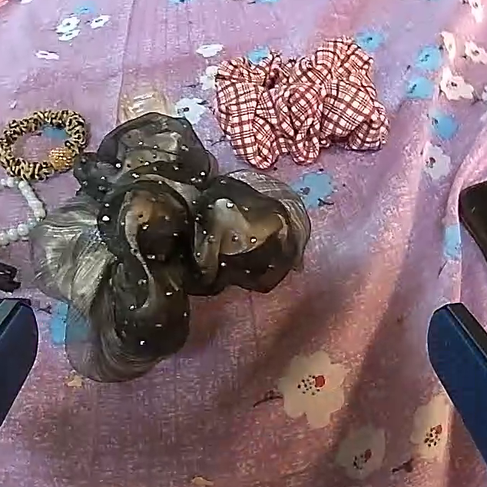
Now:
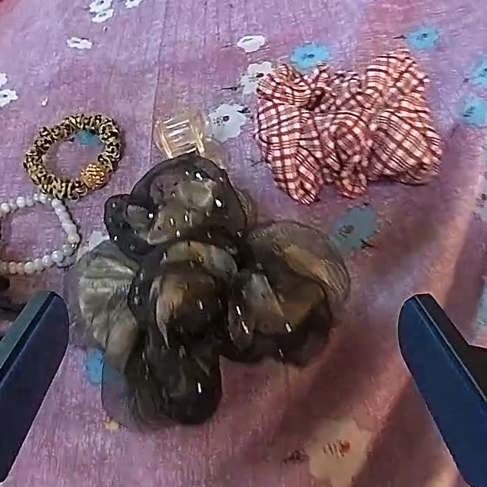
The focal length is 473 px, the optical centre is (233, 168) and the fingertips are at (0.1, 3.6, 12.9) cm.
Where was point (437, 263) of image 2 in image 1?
[392, 208]
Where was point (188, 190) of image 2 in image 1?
[154, 140]
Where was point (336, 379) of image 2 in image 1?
[304, 317]
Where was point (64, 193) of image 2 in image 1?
[32, 173]
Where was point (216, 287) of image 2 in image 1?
[182, 208]
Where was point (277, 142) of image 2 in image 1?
[236, 111]
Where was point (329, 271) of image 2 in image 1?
[290, 206]
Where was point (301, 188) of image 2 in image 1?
[258, 154]
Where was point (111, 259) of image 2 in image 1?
[78, 210]
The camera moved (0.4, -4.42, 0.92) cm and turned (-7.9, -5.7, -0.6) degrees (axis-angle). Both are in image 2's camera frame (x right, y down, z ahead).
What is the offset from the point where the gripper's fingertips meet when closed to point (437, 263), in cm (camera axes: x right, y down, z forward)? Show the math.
In image 1: (392, 208)
Lens distortion: large, but it has little effect on this depth
Corrected for the turn = (392, 208) rotated by (7.9, 5.7, 0.6) degrees = (446, 145)
Parallax in y = 145 − 263 = -118 px
Pixels from centre = 145 − 168 = -23 px
Depth = (focal length × move down − pixels from centre × move ahead) ÷ parallax = (473 × (-4.42) − (-23) × 0.92) ÷ (-118) = (-2090.66 − (-21.16)) ÷ (-118) = -2069.5 ÷ (-118) = 17.5 cm
Right of the camera ≈ 8.2 cm
Down from the camera ≈ 3.8 cm
From the fingertips = (right, down, depth) − fingertips = (8.2, 3.8, 17.5) − (0.1, 3.6, 12.9) = (8.1, 0.2, 4.6) cm
If I closed now, would that point be between the fingertips? no
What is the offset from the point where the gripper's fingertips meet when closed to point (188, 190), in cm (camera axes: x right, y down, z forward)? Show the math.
In image 1: (154, 140)
Lens distortion: small
Corrected for the turn = (154, 140) rotated by (7.9, 5.7, 0.6) degrees = (201, 74)
Parallax in y = 74 − 190 = -116 px
Pixels from centre = 74 − 168 = -94 px
Depth = (focal length × move down − pixels from centre × move ahead) ÷ parallax = (473 × (-4.42) − (-94) × 0.92) ÷ (-116) = (-2090.66 − (-86.48)) ÷ (-116) = -2004.18 ÷ (-116) = 17.3 cm
Right of the camera = (x − centre x) × depth ÷ focal length = (188 − 233) × 17.3 ÷ 473 = -1.6 cm
Down from the camera = (y − centre y) × depth ÷ focal length = (190 − 168) × 17.3 ÷ 473 = 0.8 cm
From the fingertips = (right, down, depth) − fingertips = (-1.6, 0.8, 17.3) − (0.1, 3.6, 12.9) = (-1.7, -2.8, 4.4) cm
If I closed now, would that point be between the fingertips? no
